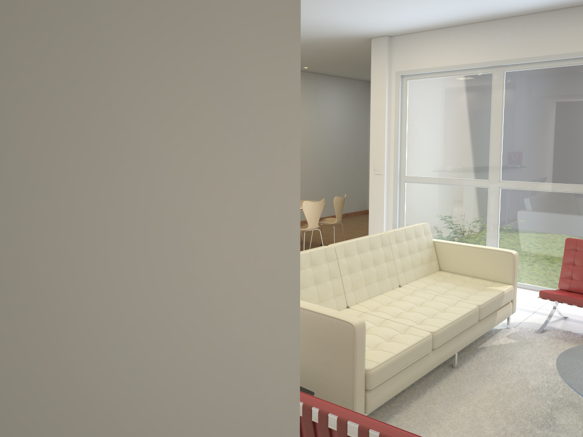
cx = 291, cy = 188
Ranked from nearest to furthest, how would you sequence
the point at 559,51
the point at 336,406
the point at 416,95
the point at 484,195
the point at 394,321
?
the point at 336,406, the point at 394,321, the point at 559,51, the point at 484,195, the point at 416,95

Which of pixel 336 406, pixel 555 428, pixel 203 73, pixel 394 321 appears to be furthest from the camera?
pixel 394 321

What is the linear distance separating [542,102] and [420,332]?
361 centimetres

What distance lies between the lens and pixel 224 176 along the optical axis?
22 cm

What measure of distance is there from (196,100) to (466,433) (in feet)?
11.0

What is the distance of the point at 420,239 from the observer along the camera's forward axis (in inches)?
195

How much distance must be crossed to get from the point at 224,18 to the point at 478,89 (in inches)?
258

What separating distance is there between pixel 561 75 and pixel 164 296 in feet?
20.8

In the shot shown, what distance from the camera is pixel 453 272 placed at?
4.99 metres

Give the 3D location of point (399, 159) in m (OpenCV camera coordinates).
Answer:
(1.51, -0.41, 7.02)

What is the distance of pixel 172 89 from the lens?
0.64 feet

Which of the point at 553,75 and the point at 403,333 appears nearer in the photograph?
the point at 403,333

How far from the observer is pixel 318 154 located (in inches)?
427

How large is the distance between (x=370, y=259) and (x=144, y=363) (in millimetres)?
4191

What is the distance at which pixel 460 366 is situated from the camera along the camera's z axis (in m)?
3.89

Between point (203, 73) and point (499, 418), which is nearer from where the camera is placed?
point (203, 73)

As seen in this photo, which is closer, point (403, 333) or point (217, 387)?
point (217, 387)

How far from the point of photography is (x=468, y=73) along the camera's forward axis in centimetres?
629

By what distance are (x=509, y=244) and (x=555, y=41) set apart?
2379 mm

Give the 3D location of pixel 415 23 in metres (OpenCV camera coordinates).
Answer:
(1.52, -2.03, 6.17)

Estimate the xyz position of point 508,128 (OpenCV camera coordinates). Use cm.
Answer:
(259, -72, 602)

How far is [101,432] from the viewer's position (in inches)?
7.1

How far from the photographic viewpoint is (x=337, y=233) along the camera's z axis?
968 cm
